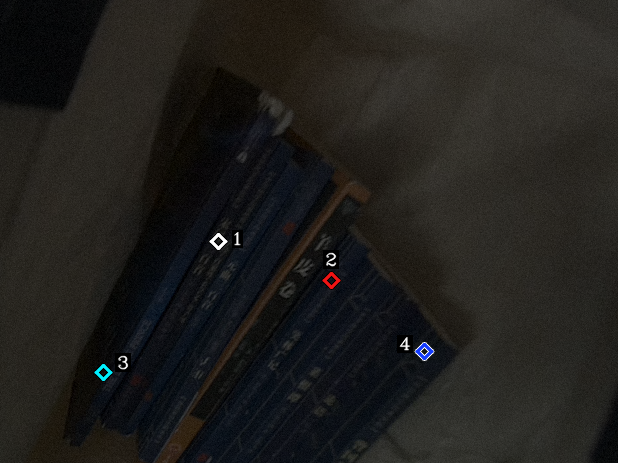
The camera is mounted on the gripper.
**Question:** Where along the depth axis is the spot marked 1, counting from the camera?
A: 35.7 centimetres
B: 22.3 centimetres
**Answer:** B: 22.3 centimetres

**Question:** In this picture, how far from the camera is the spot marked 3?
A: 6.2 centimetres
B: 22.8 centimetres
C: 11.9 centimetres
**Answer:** B: 22.8 centimetres

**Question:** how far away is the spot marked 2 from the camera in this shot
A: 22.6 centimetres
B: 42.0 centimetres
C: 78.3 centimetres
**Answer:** A: 22.6 centimetres

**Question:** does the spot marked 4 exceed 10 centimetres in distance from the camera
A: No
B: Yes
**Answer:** B: Yes

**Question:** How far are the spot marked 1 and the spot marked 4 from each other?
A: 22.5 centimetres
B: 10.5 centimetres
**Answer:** B: 10.5 centimetres

